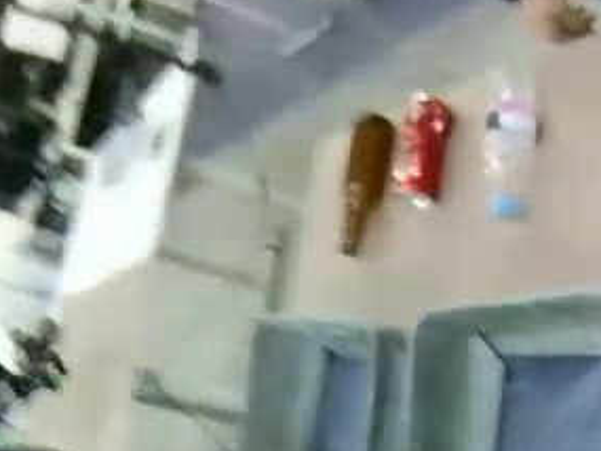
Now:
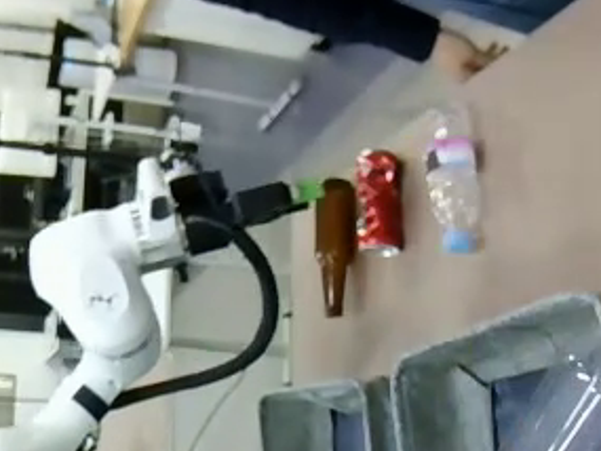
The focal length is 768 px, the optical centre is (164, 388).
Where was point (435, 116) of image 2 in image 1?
[499, 78]
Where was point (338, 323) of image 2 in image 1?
[350, 262]
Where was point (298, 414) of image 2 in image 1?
[293, 346]
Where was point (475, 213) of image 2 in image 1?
[524, 185]
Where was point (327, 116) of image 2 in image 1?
[353, 58]
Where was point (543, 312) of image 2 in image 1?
[595, 300]
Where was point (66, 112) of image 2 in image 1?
out of view
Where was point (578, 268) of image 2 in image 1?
out of view
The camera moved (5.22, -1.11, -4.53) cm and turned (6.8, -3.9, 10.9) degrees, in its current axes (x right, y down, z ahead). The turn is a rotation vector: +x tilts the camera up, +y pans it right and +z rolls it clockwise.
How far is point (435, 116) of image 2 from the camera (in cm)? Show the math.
In image 1: (499, 78)
Lens distortion: too large to triangulate
Depth: about 84.2 cm
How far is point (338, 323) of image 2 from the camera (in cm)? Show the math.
In image 1: (350, 262)
Lens distortion: small
Corrected for the turn = (350, 262) rotated by (-6.8, 3.9, -10.9) degrees = (384, 315)
Shift in x = 384 - 338 = 46 px
Pixels from centre = 384 - 164 = 220 px
Depth = (focal length * move right - pixels from centre * move ahead) / shift = (768 * 5.22 - 220 * (-4.53)) / 46 = (4008.96 - (-996.6)) / 46 = 5005.56 / 46 = 108.8 cm
